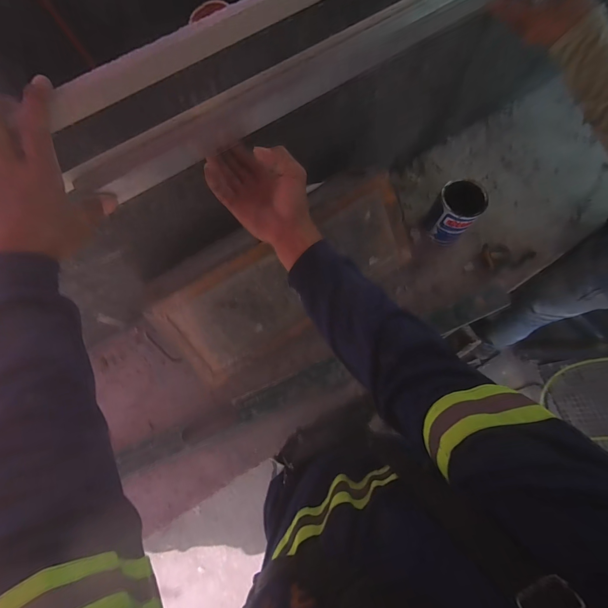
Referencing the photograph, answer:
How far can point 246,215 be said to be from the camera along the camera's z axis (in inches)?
16.82

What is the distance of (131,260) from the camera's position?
1.823 ft

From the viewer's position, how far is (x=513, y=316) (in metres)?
1.048

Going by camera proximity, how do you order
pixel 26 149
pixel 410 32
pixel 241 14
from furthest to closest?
pixel 410 32 > pixel 241 14 > pixel 26 149

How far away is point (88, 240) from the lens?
1.549ft

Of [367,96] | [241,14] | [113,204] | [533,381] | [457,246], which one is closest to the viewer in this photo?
[241,14]

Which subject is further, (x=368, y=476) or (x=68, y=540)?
(x=368, y=476)

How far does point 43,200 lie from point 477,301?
77.2 centimetres

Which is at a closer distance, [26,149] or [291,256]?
[26,149]

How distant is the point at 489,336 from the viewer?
1.212 metres

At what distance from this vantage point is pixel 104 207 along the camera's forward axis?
0.393 metres

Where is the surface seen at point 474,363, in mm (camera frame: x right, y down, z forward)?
(762, 264, 1432)

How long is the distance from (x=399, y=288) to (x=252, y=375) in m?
0.399

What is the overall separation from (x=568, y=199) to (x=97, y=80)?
103.2cm

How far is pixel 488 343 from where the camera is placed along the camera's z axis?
49.17 inches

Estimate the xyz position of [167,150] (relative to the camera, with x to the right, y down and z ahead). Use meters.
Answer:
(-0.173, -0.195, 0.406)

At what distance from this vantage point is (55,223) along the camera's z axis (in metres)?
0.322

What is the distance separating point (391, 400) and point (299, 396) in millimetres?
348

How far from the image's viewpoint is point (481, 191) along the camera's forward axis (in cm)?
70.2

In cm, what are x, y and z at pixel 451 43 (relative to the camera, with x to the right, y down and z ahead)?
(25.8, -45.6, 56.1)

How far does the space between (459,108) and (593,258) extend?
476 mm

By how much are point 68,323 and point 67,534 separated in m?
0.182

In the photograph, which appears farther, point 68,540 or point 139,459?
point 139,459
